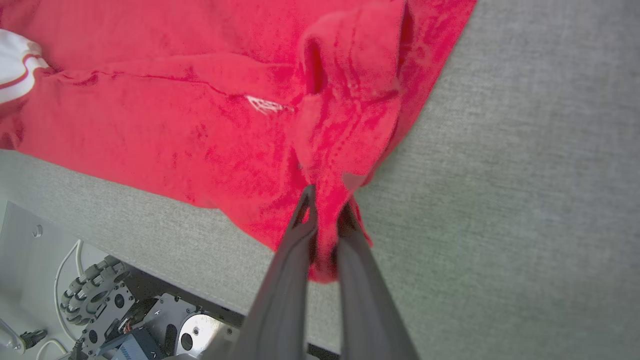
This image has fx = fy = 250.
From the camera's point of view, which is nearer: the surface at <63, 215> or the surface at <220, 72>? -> surface at <220, 72>
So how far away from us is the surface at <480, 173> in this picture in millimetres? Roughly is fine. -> 108
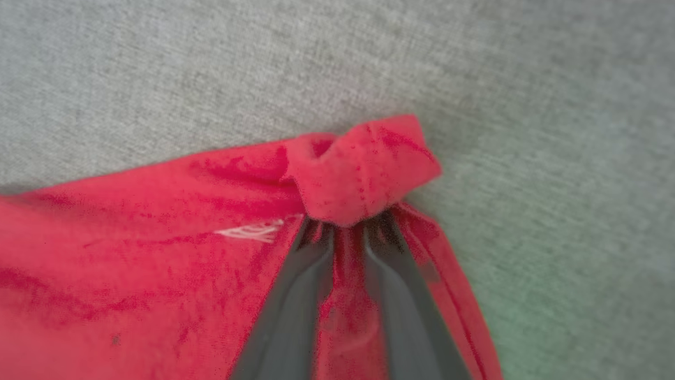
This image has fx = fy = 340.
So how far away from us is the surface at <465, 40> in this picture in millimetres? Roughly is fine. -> 72
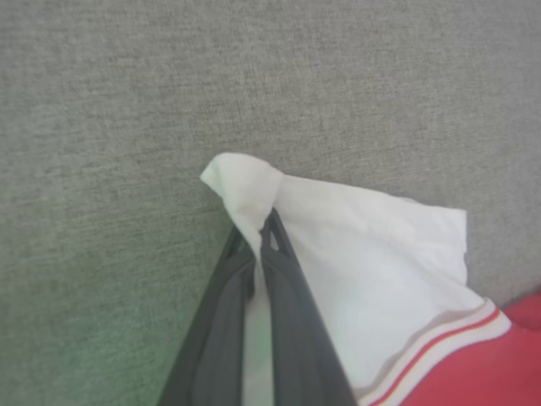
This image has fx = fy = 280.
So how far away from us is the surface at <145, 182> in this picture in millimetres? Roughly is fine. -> 98
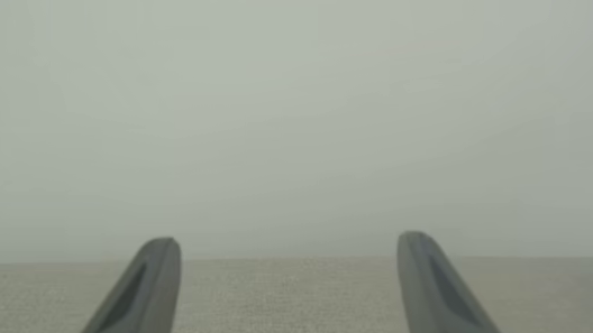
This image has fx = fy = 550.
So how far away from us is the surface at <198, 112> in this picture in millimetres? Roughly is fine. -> 646
